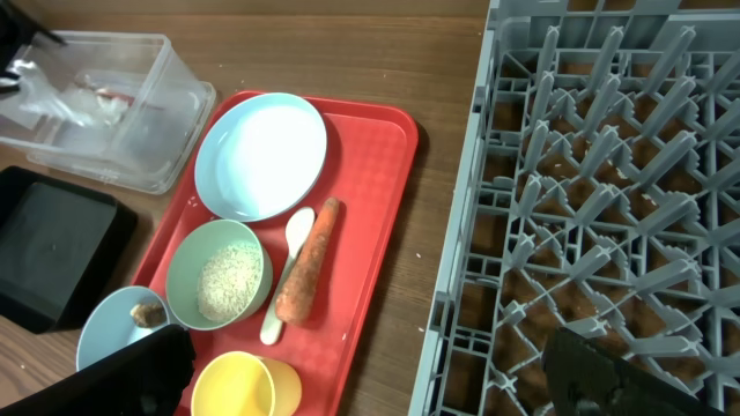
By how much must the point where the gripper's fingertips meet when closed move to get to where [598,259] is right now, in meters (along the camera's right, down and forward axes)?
(0.174, 0.004, 0.183)

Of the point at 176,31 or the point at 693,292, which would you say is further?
the point at 176,31

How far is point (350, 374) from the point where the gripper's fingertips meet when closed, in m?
0.306

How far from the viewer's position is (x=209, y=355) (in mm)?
414

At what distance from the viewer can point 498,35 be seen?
0.399 meters

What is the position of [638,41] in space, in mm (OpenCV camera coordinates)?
(289, -176, 393)

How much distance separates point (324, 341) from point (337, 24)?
442mm

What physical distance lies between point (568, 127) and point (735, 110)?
0.421 ft

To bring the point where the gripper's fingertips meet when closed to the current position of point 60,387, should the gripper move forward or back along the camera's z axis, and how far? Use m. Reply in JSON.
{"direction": "back", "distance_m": 0.033}

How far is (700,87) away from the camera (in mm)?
372

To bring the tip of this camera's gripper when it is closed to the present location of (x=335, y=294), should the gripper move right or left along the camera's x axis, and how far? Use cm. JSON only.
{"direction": "left", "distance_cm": 3.2}

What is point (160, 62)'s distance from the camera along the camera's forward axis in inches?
18.27

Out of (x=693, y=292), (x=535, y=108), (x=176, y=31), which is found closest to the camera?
(x=693, y=292)

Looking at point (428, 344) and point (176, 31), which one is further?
point (176, 31)

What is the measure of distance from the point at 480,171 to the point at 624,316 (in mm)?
181

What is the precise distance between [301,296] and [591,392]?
328 millimetres

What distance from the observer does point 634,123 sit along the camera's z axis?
37.4cm

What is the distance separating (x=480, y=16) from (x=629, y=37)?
6.96 inches

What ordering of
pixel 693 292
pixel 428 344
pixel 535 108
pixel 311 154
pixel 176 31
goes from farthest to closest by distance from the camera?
pixel 176 31, pixel 311 154, pixel 535 108, pixel 693 292, pixel 428 344

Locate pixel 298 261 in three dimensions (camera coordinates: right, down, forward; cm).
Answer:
(-7.2, 5.8, 40.2)

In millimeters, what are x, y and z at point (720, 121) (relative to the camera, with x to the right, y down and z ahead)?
(319, -77, 334)

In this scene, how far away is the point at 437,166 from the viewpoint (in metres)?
0.428

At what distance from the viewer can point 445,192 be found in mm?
414

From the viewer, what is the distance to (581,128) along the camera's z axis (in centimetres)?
39.1

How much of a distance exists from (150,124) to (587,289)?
522 millimetres

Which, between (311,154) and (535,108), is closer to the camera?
(535,108)

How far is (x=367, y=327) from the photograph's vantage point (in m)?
0.384
